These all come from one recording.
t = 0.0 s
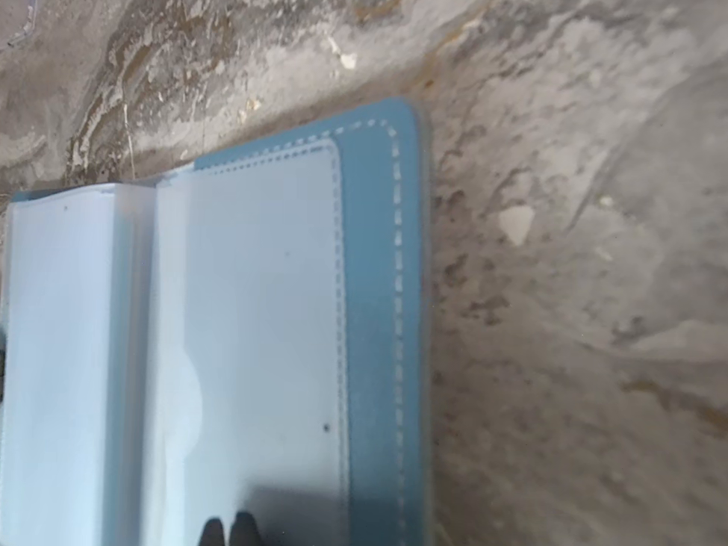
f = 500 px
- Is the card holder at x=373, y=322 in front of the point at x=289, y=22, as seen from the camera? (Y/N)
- Y
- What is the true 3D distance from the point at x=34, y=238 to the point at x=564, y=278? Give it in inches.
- 4.9 inches
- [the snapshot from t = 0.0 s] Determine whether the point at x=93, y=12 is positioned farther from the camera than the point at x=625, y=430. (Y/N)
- Y
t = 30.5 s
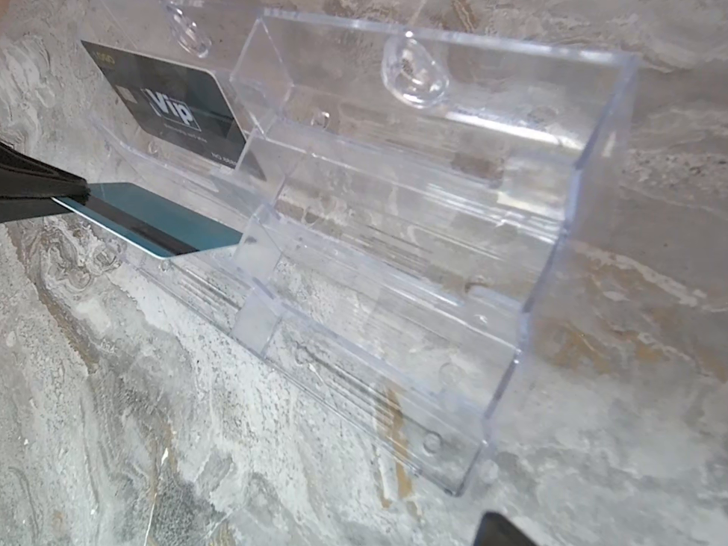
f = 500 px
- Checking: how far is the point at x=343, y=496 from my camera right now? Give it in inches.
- 8.1 inches
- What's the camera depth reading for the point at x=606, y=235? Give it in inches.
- 8.0 inches
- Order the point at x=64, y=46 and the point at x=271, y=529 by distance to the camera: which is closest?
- the point at x=271, y=529
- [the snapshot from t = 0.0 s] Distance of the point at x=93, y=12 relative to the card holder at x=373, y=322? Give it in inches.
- 5.7 inches
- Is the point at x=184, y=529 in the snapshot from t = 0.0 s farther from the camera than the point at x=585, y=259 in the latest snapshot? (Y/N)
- N
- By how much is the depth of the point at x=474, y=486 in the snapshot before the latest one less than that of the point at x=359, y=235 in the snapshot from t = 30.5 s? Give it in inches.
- 5.5 inches
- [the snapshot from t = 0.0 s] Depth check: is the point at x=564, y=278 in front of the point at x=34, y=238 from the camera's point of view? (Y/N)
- Y
